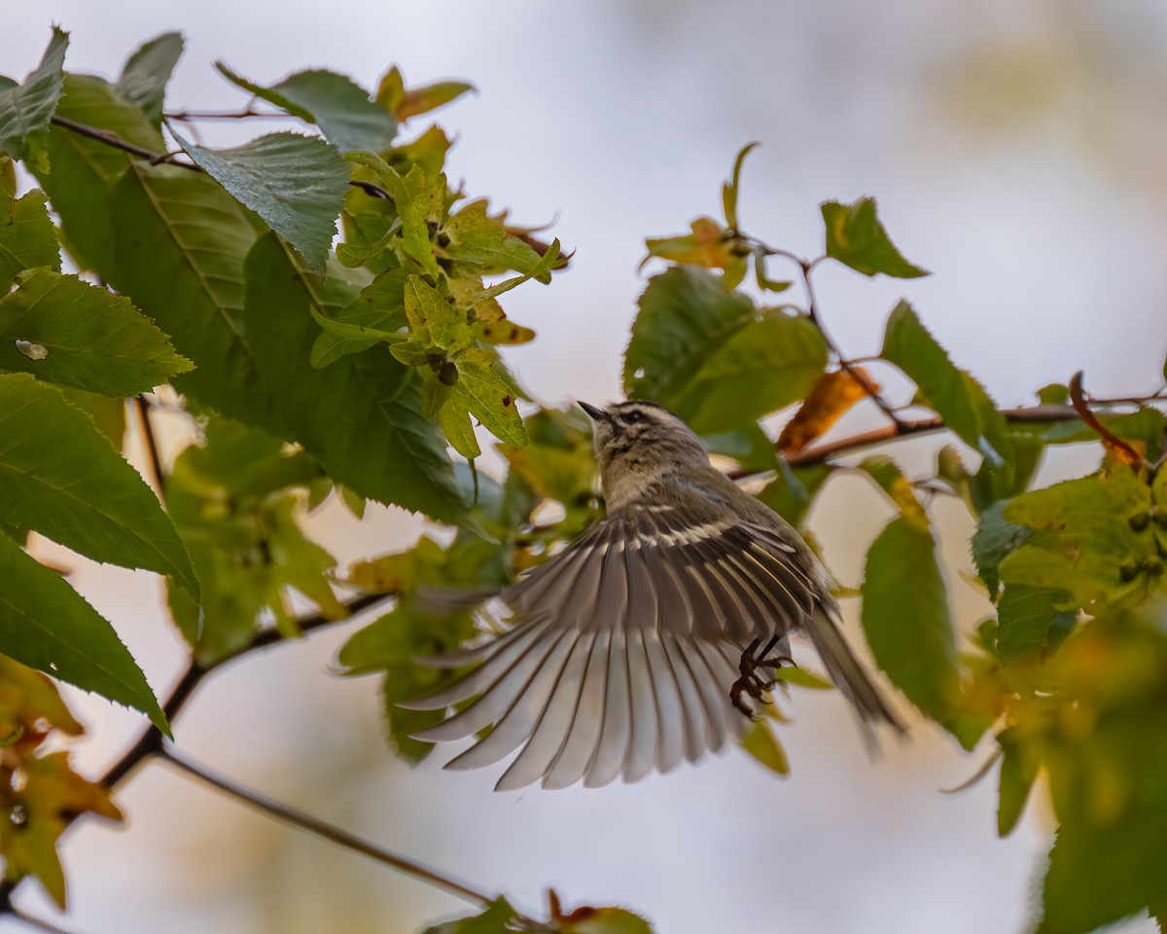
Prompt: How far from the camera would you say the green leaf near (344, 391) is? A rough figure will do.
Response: Roughly 0.25 meters.

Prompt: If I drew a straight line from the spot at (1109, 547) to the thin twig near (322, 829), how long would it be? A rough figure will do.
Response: approx 0.12 meters

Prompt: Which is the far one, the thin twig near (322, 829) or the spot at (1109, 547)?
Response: The thin twig near (322, 829) lies farther out.

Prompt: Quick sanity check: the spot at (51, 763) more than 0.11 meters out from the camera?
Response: Yep

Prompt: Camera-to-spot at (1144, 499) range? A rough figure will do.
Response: About 0.24 meters.

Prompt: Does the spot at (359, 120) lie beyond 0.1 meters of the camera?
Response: Yep

